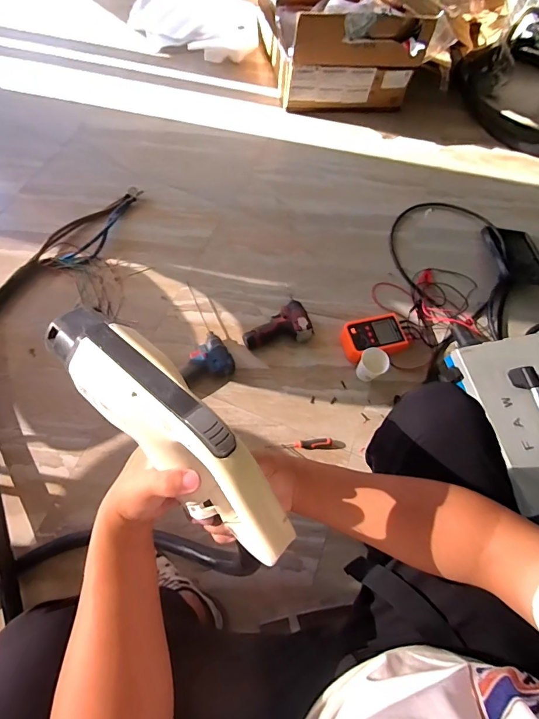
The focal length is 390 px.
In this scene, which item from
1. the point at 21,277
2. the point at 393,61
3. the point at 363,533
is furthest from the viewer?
the point at 393,61

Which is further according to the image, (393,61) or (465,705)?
(393,61)

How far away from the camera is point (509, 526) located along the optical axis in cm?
37.4

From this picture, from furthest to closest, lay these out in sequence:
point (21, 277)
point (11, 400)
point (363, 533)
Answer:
point (21, 277) → point (11, 400) → point (363, 533)

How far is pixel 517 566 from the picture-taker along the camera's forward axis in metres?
0.35

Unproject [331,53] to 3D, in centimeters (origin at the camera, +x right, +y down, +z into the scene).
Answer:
(22.1, -108.7, 137.7)

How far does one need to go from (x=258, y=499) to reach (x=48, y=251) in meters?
1.16

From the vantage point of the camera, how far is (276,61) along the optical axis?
1647 millimetres

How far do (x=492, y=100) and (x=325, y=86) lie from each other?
3.476ft

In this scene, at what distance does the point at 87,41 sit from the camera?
174.5cm

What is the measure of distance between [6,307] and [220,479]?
3.405 ft

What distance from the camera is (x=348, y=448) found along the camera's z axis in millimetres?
1008

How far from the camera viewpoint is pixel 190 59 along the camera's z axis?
5.432 ft

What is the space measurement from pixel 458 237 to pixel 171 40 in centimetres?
145.7

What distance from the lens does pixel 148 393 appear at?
307 mm

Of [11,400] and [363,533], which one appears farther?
[11,400]

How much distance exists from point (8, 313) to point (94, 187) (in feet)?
1.71

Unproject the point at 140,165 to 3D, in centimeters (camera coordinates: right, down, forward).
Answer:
(-44.9, -67.5, 135.2)

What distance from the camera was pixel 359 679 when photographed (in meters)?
0.39

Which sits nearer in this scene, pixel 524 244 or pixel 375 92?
pixel 524 244

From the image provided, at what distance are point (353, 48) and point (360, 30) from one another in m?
0.07

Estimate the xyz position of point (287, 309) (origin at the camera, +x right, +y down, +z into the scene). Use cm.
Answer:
(5.1, -14.4, 111.4)

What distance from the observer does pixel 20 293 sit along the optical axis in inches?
42.36
